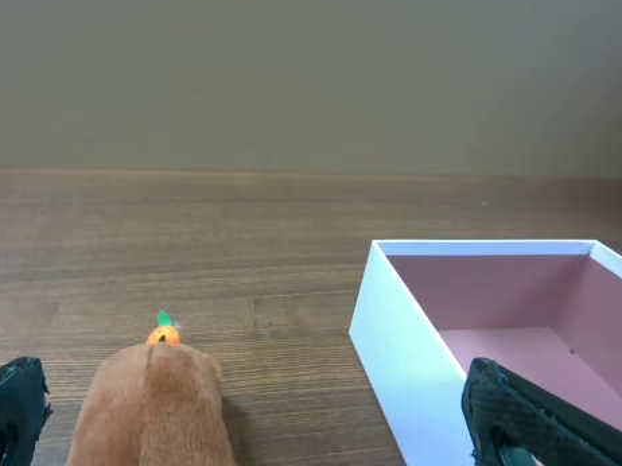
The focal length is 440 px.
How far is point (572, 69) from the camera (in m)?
0.629
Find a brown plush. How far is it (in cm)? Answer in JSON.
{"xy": [150, 423], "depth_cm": 18.1}
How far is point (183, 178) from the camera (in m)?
0.597
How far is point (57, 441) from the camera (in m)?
0.259
